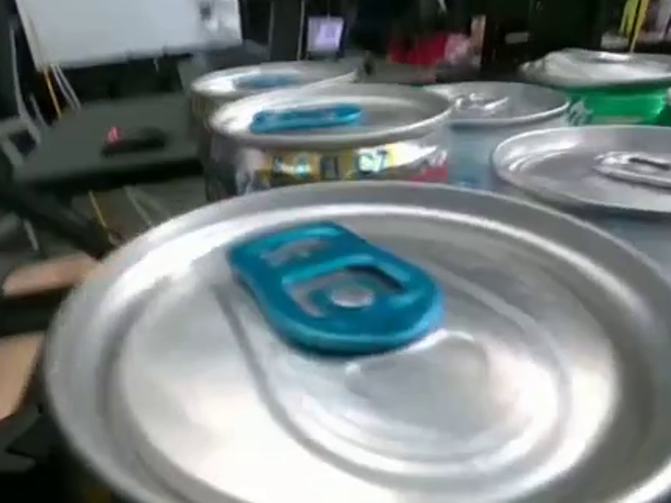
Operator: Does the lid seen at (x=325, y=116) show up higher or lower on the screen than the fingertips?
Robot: higher
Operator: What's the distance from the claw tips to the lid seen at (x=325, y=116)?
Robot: ~2.0 in
